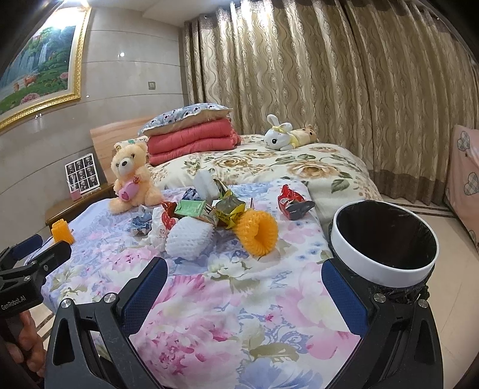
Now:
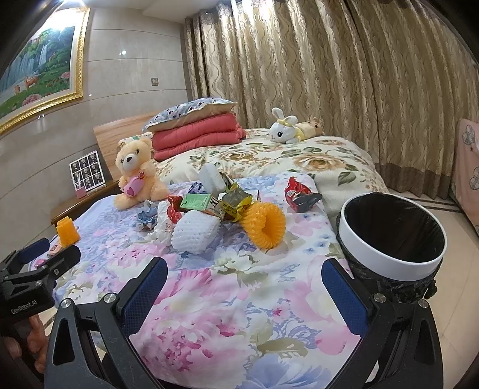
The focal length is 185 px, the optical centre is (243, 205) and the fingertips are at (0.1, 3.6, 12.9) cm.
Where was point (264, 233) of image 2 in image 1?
[256, 240]
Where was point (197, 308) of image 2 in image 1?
[190, 313]
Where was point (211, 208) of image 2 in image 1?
[205, 214]
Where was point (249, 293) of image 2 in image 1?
[242, 299]
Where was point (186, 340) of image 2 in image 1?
[180, 344]
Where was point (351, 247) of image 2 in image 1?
[342, 254]
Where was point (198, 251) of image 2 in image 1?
[192, 257]
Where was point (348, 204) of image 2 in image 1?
[341, 211]
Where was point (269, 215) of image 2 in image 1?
[262, 223]
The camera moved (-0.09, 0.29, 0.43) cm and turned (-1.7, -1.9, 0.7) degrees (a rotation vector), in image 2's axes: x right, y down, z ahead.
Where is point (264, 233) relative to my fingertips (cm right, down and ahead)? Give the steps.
In image 1: (256, 240)
Lens distortion: small
Corrected for the turn = (256, 240) rotated by (1.7, 1.9, -0.7) degrees = (262, 234)
Parallax in x = 262 − 264 = -2 px, too small to triangulate
Estimated depth ≈ 25.1 cm
Right of the camera = (x − centre x) × depth / focal length = (264 − 243) × 25.1 / 185 = 2.8 cm
Down from the camera = (y − centre y) × depth / focal length = (233 − 205) × 25.1 / 185 = 3.8 cm
Offset = (right, down, depth) − fingertips = (2.8, 3.8, 25.1) − (0.1, 3.6, 12.9) = (2.7, 0.2, 12.2) cm
If I closed now, would that point be between the fingertips? no
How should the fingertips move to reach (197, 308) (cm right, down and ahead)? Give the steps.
In image 1: (190, 313)
Lens distortion: too large to triangulate
Estimated depth ≈ 18.3 cm
Right of the camera ≈ -5.3 cm
Down from the camera ≈ 11.7 cm
Offset = (right, down, depth) − fingertips = (-5.3, 11.7, 18.3) − (0.1, 3.6, 12.9) = (-5.4, 8.1, 5.4) cm
If I closed now, would that point be between the fingertips? no
